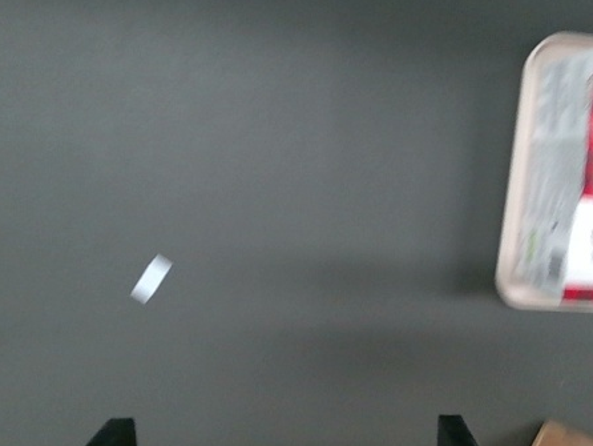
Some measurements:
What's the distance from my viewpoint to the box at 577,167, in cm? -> 41.9 cm
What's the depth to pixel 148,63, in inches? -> 19.1 in
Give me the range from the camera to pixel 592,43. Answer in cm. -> 49.9 cm
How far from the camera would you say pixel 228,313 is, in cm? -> 51.6 cm
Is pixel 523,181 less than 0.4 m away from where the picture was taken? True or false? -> False
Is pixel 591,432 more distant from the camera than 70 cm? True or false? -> False
